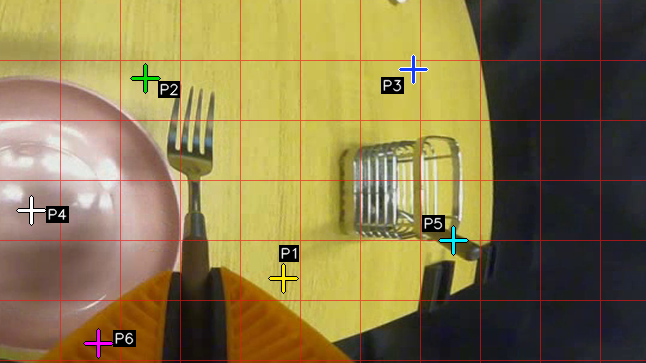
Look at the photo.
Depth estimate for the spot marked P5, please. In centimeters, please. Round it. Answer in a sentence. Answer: The spot marked P5 is at a depth of 27 cm.
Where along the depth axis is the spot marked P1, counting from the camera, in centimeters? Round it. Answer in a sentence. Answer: The spot marked P1 has a depth from the camera of 35 cm.
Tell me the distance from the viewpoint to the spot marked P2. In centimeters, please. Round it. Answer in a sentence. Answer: Looking through the camera, the spot marked P2 is about 26 cm away.
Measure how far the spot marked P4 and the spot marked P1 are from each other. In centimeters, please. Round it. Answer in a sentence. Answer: Measured point to point, the spot marked P4 and the spot marked P1 are 22 cm apart.
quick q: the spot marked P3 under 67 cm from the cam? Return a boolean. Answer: True
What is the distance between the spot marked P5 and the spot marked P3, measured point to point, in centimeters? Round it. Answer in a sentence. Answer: In the real scene, the spot marked P5 and the spot marked P3 are separated by 32 cm, point to point.
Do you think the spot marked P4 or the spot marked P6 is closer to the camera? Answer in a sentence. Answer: The nearer to the camera, of the spot marked P4 and the spot marked P6, is the spot marked P6.
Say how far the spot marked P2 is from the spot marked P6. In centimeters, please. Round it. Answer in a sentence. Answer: From the spot marked P2 to the spot marked P6 it is 24 cm.
